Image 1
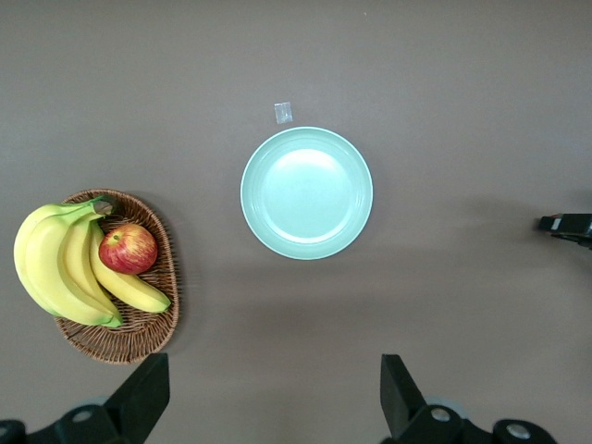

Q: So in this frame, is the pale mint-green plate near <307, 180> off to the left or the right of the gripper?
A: Right
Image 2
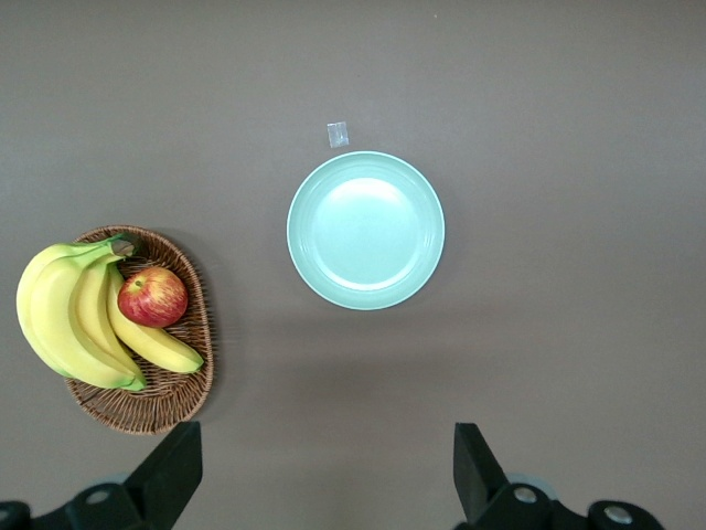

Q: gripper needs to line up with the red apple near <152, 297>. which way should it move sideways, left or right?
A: Left
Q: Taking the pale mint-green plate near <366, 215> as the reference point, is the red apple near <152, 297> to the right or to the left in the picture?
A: Left
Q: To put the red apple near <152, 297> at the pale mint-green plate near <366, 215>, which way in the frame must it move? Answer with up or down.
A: Up
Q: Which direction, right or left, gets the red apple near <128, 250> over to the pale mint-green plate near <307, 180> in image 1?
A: Right
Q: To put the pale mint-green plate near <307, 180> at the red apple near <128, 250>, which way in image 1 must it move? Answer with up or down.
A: Down
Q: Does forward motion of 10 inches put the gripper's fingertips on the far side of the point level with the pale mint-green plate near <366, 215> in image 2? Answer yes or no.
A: No
